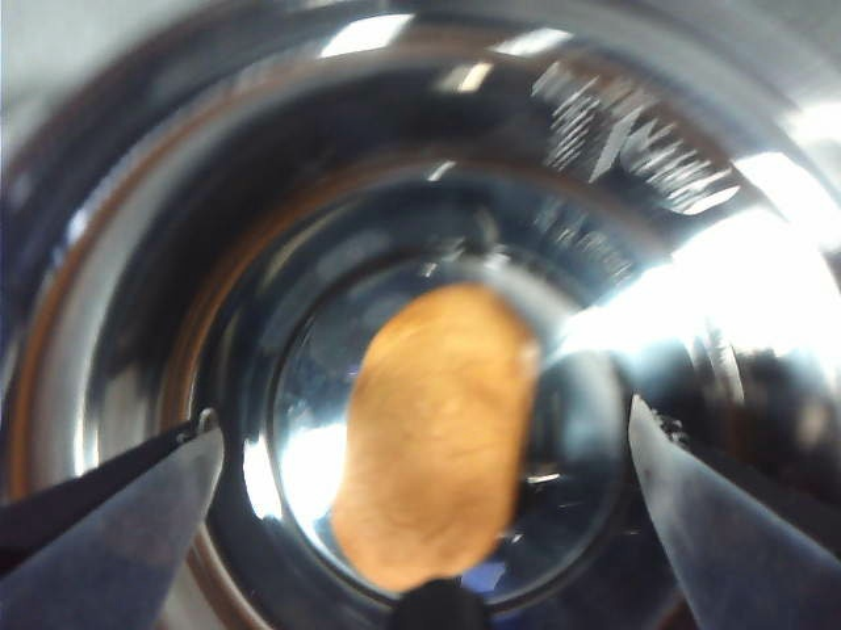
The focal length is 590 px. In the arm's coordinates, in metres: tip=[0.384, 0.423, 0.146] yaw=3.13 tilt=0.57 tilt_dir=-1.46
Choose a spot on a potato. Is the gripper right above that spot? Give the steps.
Potato: pixel (436, 432)
Going straight down, the gripper lands at: (437, 427)
Offset right in the picture ≈ 0.000 m
Offset up in the picture ≈ -0.002 m
Picture right, in the arm's axes = (cos(yaw), sin(yaw)) = (cos(3.13), sin(3.13)) = (-1.000, 0.012)
Picture up, in the arm's axes = (-sin(yaw), cos(yaw)) = (-0.012, -1.000)
Move = offset right × picture right + offset up × picture up = 0.000 × (-1.000, 0.012) + (-0.002) × (-0.012, -1.000) = (0.000, 0.002) m
New position = tip + move = (0.384, 0.423) + (0.000, 0.002) = (0.384, 0.425) m
Length of the move = √(0.000² + 0.002²) = 0.002 m
Lined up (within 0.02 m)? 0.002 < 0.02, so yes
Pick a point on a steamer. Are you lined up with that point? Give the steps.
Steamer: pixel (659, 169)
Going straight down, the gripper lands at: (437, 427)
Offset right in the picture ≈ 0.063 m
Offset up in the picture ≈ 0.073 m
Picture right, in the arm's axes = (cos(yaw), sin(yaw)) = (cos(3.13), sin(3.13)) = (-1.000, 0.012)
Picture up, in the arm's axes = (-sin(yaw), cos(yaw)) = (-0.012, -1.000)
Move = offset right × picture right + offset up × picture up = 0.063 × (-1.000, 0.012) + 0.073 × (-0.012, -1.000) = (-0.064, -0.072) m
New position = tip + move = (0.384, 0.423) + (-0.064, -0.072) = (0.320, 0.351) m
Length of the move = √((-0.064)² + (-0.072)²) = 0.096 m
Lined up (within 0.02 m)? 0.096 ≥ 0.02, so no
